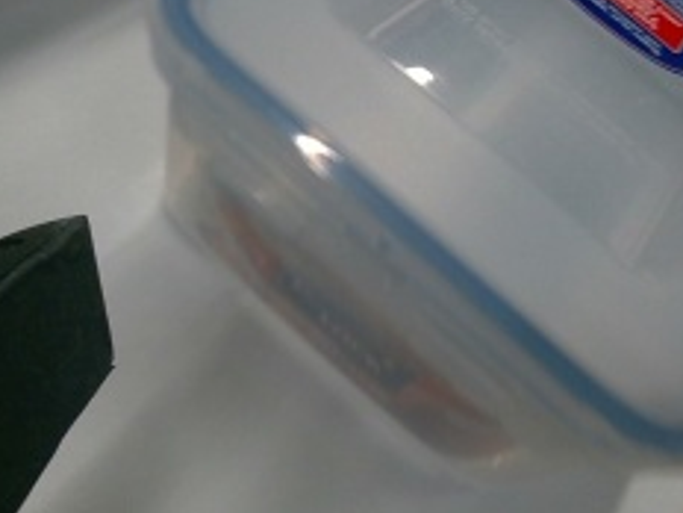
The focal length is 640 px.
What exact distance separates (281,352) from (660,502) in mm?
110

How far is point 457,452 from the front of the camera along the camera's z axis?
156 mm

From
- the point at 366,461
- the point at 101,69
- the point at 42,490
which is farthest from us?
the point at 101,69

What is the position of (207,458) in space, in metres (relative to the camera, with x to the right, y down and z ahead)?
(-0.029, 0.044, 0.140)

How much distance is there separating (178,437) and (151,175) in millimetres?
68

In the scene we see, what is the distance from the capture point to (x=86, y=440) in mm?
135

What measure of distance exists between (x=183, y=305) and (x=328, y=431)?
0.149 ft

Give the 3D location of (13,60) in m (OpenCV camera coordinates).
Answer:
(-0.086, -0.051, 0.171)

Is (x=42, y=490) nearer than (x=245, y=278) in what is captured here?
Yes

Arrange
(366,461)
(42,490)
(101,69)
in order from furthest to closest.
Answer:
(101,69) → (366,461) → (42,490)

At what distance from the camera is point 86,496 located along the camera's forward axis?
5.12 inches

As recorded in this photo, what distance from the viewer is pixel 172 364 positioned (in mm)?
147

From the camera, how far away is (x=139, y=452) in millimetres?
137

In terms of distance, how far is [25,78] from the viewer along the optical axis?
16.9 cm

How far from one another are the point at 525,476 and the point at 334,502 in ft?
0.167

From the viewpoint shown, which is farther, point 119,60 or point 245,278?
point 119,60

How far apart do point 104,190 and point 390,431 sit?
9.2 centimetres

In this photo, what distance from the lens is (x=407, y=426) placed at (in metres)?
0.156

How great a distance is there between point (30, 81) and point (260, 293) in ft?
0.271

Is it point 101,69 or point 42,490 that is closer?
point 42,490

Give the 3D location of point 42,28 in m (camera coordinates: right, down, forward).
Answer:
(-0.082, -0.062, 0.178)

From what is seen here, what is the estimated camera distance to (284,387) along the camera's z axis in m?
0.152

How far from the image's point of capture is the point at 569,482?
0.163 metres
